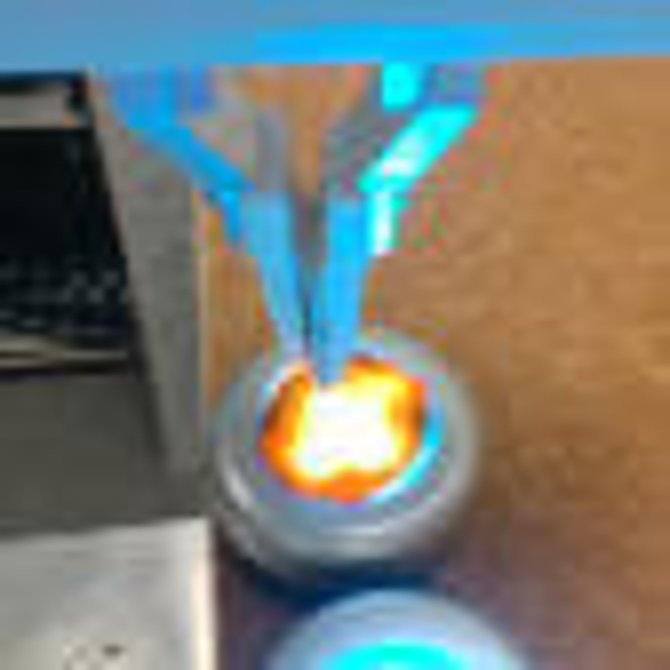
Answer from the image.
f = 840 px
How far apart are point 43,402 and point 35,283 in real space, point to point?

My estimate is 23.8 centimetres.

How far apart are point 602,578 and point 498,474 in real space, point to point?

My estimate is 3.8 centimetres.

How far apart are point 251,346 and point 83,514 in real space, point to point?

My estimate is 138.3 centimetres.

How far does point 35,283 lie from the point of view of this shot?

163.7 centimetres or so.

